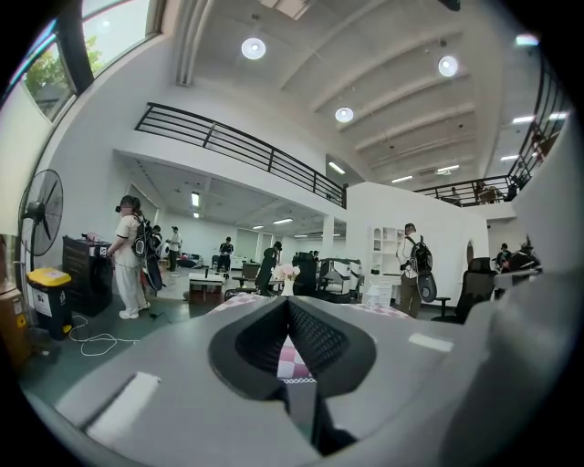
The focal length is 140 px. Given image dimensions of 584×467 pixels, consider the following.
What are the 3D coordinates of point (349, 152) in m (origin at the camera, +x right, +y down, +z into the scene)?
(2.537, -3.273, 5.007)

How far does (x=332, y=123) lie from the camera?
14.108 feet

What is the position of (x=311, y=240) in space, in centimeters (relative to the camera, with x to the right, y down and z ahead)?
(98.8, 38.9, 571.7)

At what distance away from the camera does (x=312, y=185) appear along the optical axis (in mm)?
3952

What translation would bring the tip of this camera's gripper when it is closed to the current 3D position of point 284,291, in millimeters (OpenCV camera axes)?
(-31, 302, 659)

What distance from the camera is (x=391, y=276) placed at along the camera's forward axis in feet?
8.720

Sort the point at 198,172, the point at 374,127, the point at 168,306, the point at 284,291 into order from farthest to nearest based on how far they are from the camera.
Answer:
the point at 374,127 > the point at 198,172 > the point at 168,306 > the point at 284,291

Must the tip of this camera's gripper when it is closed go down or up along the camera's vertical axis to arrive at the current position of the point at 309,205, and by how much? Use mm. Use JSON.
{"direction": "up", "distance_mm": 740}

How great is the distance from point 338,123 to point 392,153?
9.176ft

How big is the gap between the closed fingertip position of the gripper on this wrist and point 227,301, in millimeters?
887

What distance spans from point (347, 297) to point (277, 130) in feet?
15.701

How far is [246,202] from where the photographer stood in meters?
4.155

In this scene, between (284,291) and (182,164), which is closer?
(284,291)

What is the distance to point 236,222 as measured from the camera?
19.241 feet

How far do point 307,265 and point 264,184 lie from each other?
192.1 centimetres

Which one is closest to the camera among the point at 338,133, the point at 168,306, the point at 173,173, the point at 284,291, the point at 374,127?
the point at 284,291

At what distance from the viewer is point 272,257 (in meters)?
1.895

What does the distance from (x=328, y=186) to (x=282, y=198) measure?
2.057m

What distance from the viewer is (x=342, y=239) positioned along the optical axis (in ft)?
17.115

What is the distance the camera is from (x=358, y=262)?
3568 mm

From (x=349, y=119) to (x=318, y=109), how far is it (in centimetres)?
144.7

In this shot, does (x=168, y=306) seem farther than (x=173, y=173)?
No

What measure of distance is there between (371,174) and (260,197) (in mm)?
5663

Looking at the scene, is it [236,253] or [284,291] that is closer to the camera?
[284,291]

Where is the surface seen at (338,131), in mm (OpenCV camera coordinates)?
(2075, -4063, 4710)

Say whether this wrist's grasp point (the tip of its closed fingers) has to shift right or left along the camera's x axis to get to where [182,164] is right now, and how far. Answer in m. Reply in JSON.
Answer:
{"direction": "left", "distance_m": 1.855}

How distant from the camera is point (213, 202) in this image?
419.0cm
